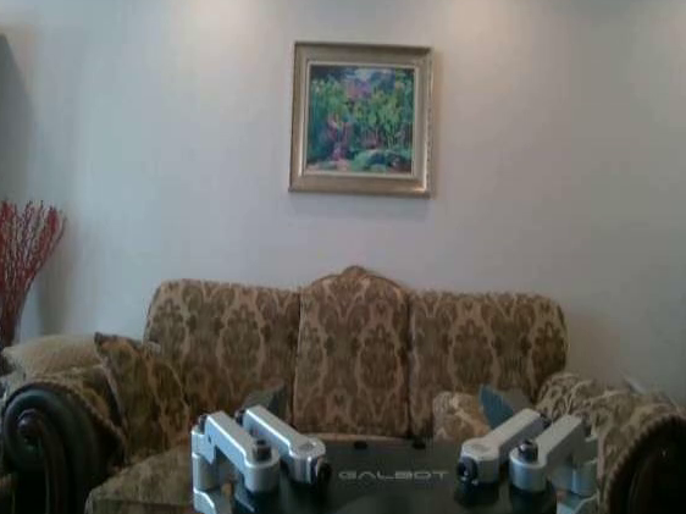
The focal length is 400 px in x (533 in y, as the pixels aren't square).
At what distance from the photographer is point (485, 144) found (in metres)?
2.25

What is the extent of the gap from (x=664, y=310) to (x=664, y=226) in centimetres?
35.8

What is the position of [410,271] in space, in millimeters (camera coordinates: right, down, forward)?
(382, 63, 2223)

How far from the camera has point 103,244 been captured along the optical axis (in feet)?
7.64

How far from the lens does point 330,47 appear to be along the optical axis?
2.31 meters

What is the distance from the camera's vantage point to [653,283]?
213.2 centimetres

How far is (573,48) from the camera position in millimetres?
2254

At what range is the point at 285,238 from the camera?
227.9 cm

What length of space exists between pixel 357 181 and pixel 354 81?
1.425ft

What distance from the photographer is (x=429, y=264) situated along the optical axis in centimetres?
222.1

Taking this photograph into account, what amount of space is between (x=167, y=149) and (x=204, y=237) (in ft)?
1.48

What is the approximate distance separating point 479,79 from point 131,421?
2.13 metres

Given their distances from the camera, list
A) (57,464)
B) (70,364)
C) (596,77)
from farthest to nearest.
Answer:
(596,77)
(70,364)
(57,464)

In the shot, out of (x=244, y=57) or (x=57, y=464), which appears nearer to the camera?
(x=57, y=464)

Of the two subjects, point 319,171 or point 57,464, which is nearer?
point 57,464

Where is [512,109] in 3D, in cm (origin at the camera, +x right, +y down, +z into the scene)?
(97.4, -63.8, 225.3)

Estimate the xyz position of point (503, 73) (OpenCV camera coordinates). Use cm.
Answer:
(93.0, -79.5, 226.9)

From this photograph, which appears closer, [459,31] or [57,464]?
[57,464]

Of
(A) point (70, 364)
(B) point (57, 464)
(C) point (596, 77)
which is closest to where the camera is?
(B) point (57, 464)

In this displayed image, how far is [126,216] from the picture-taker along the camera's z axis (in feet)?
7.66

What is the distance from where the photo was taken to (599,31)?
225.2 cm

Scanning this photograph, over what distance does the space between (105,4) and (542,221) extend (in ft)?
9.03

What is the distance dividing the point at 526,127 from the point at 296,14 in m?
1.43
